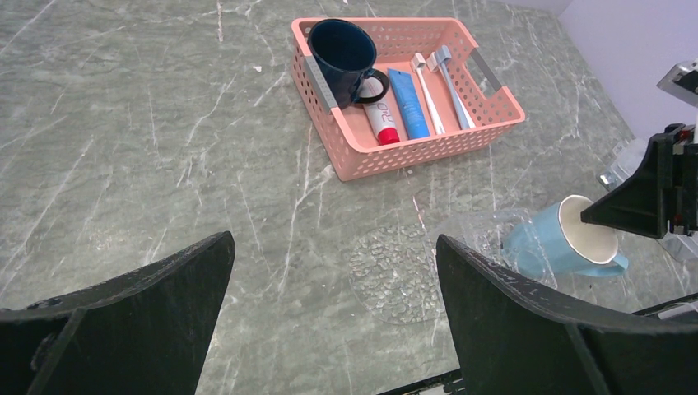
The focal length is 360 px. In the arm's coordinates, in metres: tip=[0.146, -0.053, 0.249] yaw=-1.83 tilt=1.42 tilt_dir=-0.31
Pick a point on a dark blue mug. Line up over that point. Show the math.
Dark blue mug: at (342, 47)
Spot straight below the gripper: (258, 332)
Offset right in the picture ≈ 0.056 m
Offset up in the picture ≈ 0.363 m
Picture right, in the arm's axes = (cos(yaw), sin(yaw)) = (cos(-1.83), sin(-1.83)) = (-0.256, -0.967)
Picture up, in the arm's axes = (-sin(yaw), cos(yaw)) = (0.967, -0.256)
Move = offset right * picture right + offset up * picture up = 0.056 * (-0.256, -0.967) + 0.363 * (0.967, -0.256) = (0.337, -0.147) m
Goal = tip + move = (0.146, -0.053) + (0.337, -0.147) = (0.483, -0.200) m
Distance to move = sqrt(0.337^2 + (-0.147)^2) = 0.368 m
Lined up before moving (within 0.02 m)? 0.368 >= 0.02, so no
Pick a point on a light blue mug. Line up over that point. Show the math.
Light blue mug: at (578, 244)
Spot straight below the gripper: (258, 332)
Offset right in the picture ≈ 0.336 m
Offset up in the picture ≈ 0.101 m
Picture right, in the arm's axes = (cos(yaw), sin(yaw)) = (cos(-1.83), sin(-1.83)) = (-0.256, -0.967)
Picture up, in the arm's axes = (-sin(yaw), cos(yaw)) = (0.967, -0.256)
Move = offset right * picture right + offset up * picture up = 0.336 * (-0.256, -0.967) + 0.101 * (0.967, -0.256) = (0.012, -0.351) m
Goal = tip + move = (0.146, -0.053) + (0.012, -0.351) = (0.158, -0.404) m
Distance to move = sqrt(0.012^2 + (-0.351)^2) = 0.351 m
Lined up before moving (within 0.02 m)? 0.351 >= 0.02, so no
